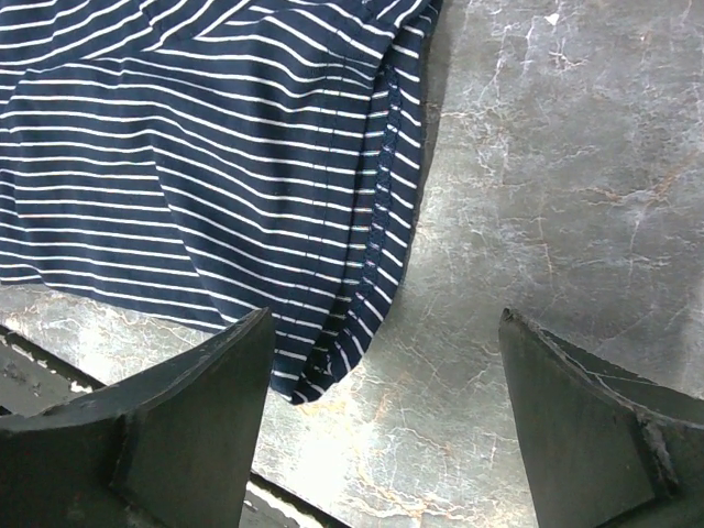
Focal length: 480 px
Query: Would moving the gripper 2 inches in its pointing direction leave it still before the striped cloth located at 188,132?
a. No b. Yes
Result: b
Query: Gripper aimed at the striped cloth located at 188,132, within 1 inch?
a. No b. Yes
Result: a
